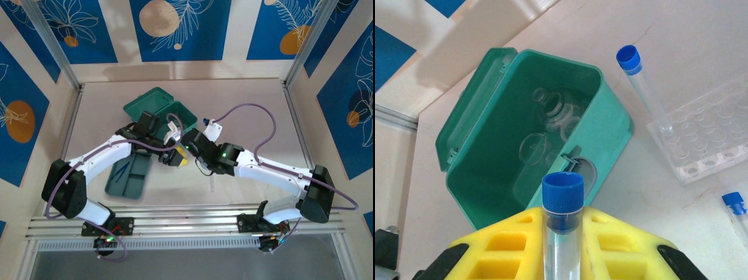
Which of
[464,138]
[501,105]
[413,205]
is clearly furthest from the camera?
[413,205]

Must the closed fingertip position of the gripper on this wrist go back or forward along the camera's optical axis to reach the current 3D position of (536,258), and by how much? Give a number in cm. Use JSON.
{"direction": "back", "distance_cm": 3.4}

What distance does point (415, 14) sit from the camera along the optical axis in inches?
19.35

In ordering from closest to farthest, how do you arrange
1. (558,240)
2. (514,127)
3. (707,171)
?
(558,240), (707,171), (514,127)

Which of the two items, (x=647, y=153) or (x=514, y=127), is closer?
(x=647, y=153)

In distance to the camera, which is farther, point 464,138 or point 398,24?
point 398,24

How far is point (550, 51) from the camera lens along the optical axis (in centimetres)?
47.5

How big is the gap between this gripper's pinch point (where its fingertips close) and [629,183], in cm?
22.3

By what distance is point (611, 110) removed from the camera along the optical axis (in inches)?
9.68

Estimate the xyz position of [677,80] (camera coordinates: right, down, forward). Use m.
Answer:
(0.158, -0.080, 0.306)

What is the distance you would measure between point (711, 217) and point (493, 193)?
0.29 metres

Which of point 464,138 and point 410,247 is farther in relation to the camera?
point 410,247

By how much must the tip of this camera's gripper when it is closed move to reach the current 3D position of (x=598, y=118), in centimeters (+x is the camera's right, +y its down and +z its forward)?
(3.8, -5.5, 14.1)

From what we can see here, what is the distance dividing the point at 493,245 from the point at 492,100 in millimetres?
267

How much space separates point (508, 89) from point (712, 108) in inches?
10.27

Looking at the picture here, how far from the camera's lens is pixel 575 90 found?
33.6 cm

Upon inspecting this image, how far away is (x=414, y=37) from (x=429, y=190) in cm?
36.8

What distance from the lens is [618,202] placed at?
298 millimetres

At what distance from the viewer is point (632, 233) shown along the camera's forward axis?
70mm

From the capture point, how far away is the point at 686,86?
29.7 centimetres

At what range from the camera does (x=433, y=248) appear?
48.2cm

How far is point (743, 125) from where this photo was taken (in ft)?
0.81

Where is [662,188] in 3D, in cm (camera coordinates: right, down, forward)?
(12.3, 5.9, 27.4)

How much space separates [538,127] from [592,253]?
1.020ft

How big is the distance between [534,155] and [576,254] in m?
0.29

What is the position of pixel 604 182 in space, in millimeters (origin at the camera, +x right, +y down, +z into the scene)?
(62, 58, 317)

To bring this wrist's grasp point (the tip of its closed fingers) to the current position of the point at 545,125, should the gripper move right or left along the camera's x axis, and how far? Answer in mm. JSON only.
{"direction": "left", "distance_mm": 24}
